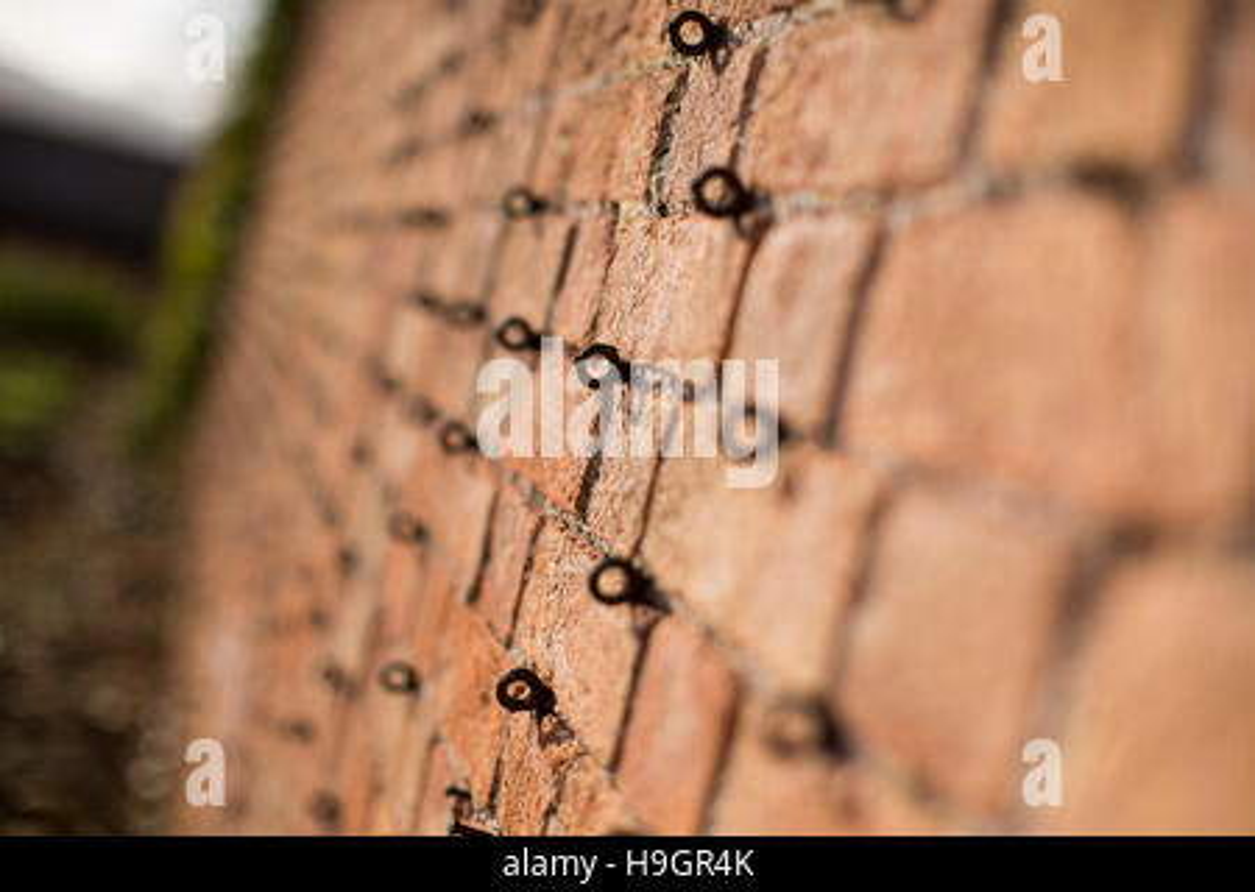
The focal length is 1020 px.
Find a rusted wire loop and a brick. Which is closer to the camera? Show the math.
Rusted wire loop: at (804, 728), depth ≈ 26.5 cm
Brick: at (955, 642), depth ≈ 23.9 cm
Compare the depths: 23.9 < 26.5
Closer to the camera: brick
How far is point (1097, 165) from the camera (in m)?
0.226
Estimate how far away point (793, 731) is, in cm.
26.7
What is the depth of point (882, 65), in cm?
28.7
